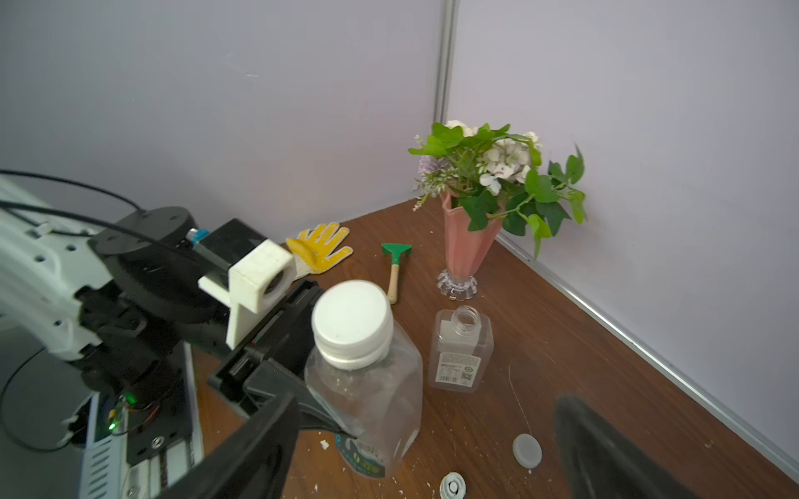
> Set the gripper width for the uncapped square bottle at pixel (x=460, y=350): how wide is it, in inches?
3 inches
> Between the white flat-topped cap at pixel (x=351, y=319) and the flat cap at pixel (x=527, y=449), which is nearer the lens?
the white flat-topped cap
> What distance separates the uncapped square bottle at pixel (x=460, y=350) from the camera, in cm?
40 centimeters
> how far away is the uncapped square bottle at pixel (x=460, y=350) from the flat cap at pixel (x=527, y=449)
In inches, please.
7 inches
